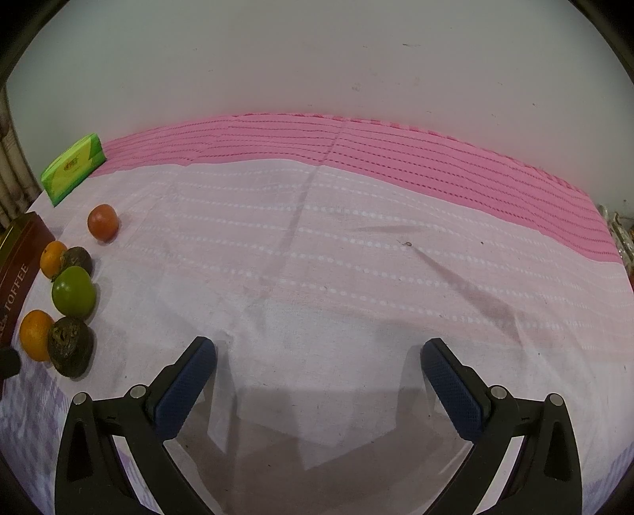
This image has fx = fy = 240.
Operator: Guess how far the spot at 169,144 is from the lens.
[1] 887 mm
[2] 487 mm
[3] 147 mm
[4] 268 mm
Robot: [4] 268 mm
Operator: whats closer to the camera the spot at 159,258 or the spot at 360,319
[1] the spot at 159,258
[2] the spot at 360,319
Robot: [2] the spot at 360,319
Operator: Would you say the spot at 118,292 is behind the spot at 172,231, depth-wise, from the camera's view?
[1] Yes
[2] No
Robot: [2] No
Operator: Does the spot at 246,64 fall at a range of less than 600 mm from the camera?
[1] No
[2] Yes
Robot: [2] Yes
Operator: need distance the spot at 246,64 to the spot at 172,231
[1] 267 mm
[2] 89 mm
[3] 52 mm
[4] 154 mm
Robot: [1] 267 mm
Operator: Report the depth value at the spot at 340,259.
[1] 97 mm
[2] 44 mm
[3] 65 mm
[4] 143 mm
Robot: [4] 143 mm
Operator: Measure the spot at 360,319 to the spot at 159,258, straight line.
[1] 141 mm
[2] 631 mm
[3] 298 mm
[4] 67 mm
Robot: [1] 141 mm
